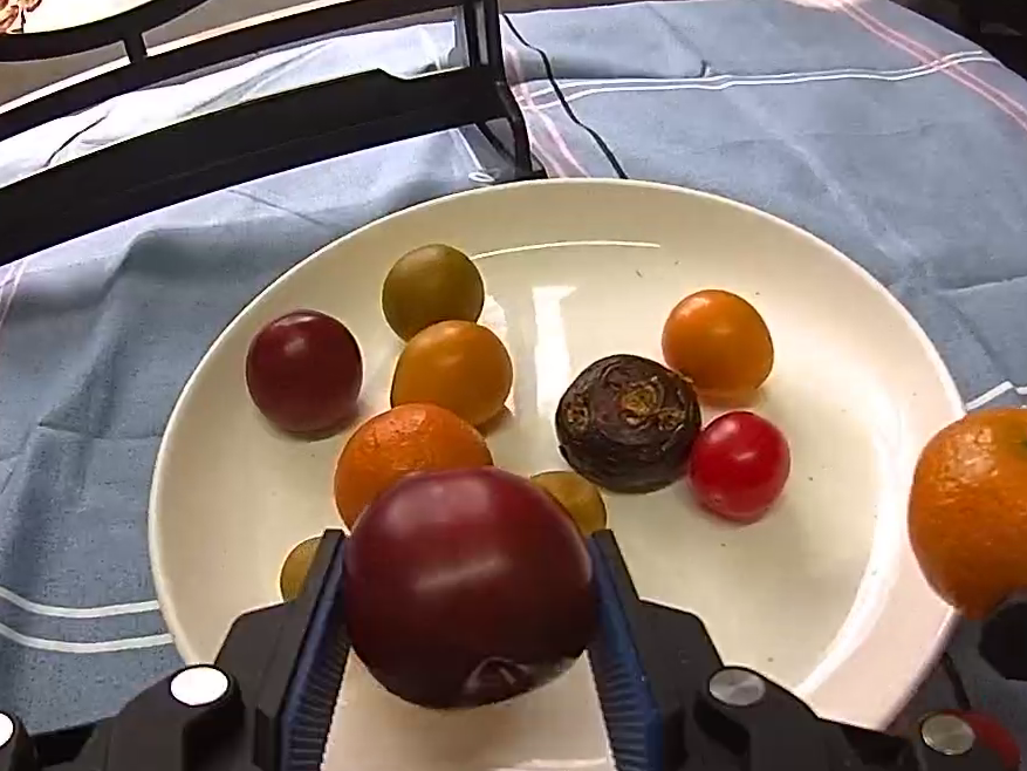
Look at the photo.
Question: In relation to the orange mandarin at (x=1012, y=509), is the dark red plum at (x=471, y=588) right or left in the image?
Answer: left

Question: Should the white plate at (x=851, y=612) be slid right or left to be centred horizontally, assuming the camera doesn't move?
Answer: left

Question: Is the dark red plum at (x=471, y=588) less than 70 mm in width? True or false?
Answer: True.

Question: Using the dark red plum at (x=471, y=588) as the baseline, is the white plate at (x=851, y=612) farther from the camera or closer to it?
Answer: farther

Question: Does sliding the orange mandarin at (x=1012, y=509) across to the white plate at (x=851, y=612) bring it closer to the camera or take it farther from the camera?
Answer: farther

